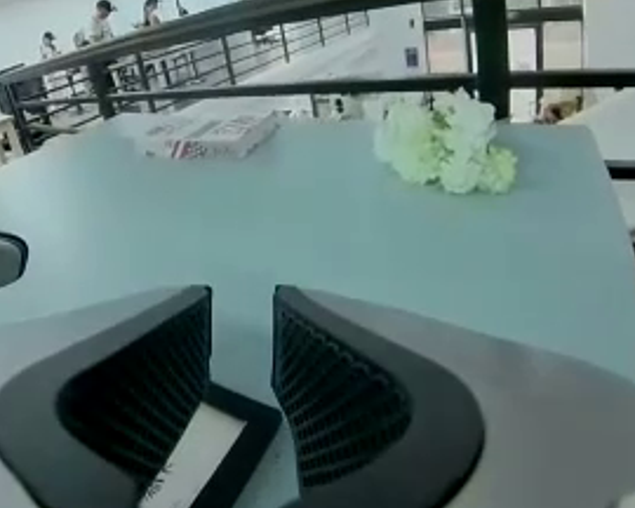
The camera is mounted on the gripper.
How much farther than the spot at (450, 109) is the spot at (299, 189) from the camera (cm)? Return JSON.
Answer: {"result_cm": 9.3}
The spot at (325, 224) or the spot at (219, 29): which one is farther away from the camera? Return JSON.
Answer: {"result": "spot at (219, 29)"}
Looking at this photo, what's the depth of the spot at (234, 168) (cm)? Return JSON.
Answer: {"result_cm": 53.0}
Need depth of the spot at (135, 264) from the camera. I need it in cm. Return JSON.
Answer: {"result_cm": 36.7}
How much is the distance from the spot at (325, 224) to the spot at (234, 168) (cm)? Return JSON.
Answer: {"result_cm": 21.6}
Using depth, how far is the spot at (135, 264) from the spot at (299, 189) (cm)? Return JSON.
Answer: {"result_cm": 22.2}
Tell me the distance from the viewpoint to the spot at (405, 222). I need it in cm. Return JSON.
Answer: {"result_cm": 37.8}
